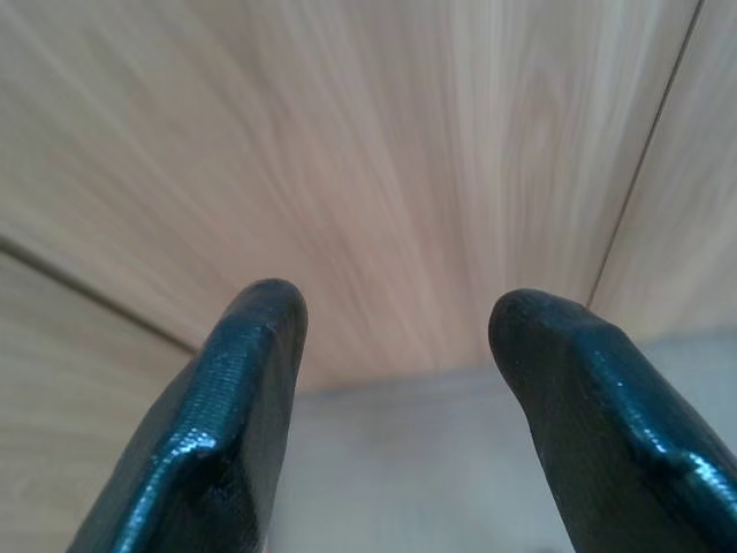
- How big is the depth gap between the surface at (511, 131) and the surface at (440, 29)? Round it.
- 0.07 m
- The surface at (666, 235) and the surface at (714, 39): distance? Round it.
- 0.23 m
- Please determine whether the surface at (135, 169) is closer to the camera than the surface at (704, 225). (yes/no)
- yes
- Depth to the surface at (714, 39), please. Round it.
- 0.26 m
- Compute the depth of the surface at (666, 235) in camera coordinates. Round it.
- 0.44 m
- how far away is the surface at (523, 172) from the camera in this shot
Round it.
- 0.34 m
